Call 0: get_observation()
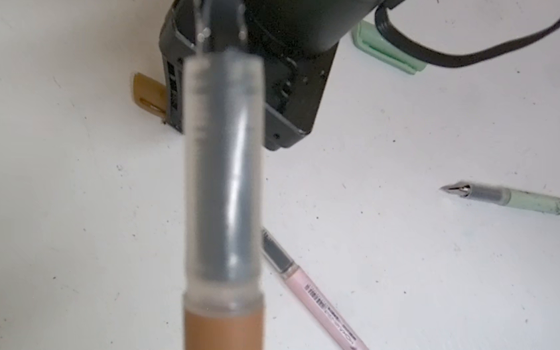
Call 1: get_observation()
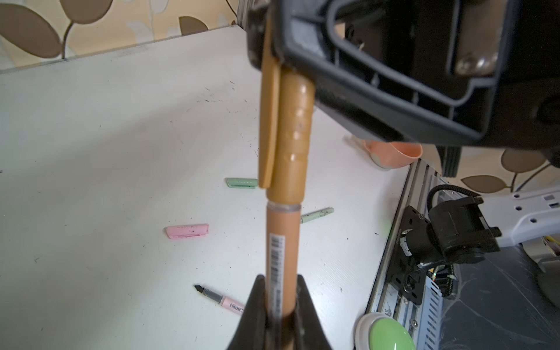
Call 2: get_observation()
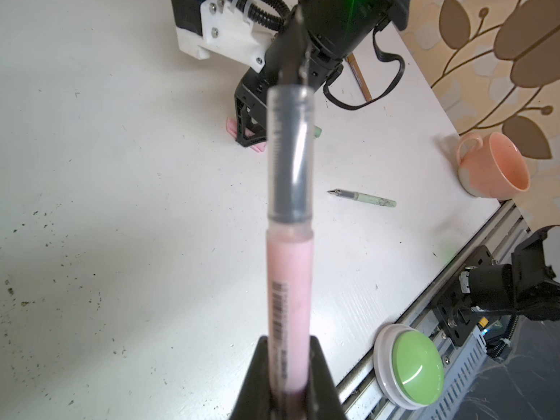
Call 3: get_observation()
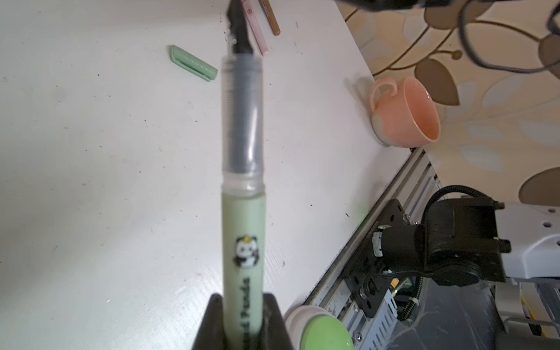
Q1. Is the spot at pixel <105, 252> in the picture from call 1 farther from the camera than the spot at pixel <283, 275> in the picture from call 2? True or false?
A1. true

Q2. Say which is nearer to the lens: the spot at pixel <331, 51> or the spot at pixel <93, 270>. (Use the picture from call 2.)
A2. the spot at pixel <331, 51>

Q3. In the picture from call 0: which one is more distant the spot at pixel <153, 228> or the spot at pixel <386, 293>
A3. the spot at pixel <386, 293>

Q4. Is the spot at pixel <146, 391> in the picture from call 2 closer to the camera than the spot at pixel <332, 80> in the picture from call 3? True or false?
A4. true

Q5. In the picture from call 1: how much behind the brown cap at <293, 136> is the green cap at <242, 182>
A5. about 0.303 metres

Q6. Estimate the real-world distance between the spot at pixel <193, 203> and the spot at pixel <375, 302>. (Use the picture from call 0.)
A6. about 0.239 metres

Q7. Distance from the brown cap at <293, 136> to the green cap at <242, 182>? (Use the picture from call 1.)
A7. about 0.313 metres

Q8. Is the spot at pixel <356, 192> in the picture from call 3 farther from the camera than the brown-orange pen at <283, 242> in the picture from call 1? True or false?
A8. true

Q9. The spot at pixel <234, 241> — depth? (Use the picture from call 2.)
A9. about 0.277 metres

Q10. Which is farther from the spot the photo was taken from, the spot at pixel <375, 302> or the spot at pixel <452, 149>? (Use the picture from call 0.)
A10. the spot at pixel <452, 149>

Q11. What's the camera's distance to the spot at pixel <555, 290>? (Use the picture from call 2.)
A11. about 0.270 metres

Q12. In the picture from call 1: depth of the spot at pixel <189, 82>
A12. about 0.460 metres

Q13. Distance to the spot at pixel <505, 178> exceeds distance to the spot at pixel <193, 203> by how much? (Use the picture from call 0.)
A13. about 0.291 metres

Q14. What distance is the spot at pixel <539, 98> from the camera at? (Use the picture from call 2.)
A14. about 0.474 metres

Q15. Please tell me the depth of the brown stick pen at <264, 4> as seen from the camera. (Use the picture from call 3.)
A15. about 0.398 metres

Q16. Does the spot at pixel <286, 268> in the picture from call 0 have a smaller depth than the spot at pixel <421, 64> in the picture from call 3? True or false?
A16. true

